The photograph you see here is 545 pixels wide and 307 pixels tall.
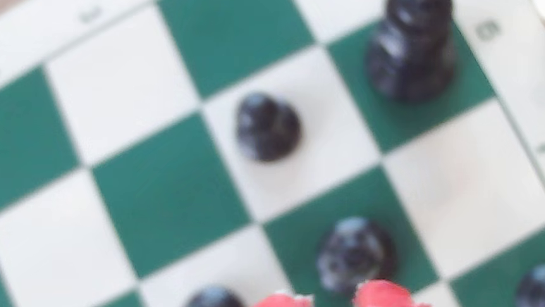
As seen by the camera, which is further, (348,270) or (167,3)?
(167,3)

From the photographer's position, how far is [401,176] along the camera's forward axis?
210 millimetres

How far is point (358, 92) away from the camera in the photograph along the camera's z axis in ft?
0.710

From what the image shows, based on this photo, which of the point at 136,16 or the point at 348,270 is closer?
the point at 348,270

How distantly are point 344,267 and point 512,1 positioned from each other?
3.65 inches

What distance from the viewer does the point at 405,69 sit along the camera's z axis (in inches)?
7.86

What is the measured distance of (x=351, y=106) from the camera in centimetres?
21.6

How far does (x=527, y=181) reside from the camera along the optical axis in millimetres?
205

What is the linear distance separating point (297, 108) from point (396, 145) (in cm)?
2.9

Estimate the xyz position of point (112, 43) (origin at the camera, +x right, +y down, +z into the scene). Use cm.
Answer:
(-4.8, -3.3, 22.9)

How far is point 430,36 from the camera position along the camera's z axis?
0.169 m

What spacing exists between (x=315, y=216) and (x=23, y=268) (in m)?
0.087

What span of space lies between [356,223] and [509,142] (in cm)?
5.0

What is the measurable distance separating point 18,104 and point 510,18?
149 mm

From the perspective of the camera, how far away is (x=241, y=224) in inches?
8.40

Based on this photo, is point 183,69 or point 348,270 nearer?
point 348,270

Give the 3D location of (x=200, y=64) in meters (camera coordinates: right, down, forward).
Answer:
(-0.021, -0.026, 0.224)

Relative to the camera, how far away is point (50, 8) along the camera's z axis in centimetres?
23.5

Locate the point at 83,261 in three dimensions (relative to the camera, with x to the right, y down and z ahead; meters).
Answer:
(-0.054, 0.031, 0.217)

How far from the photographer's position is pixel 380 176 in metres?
0.211

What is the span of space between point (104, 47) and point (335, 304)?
101 mm
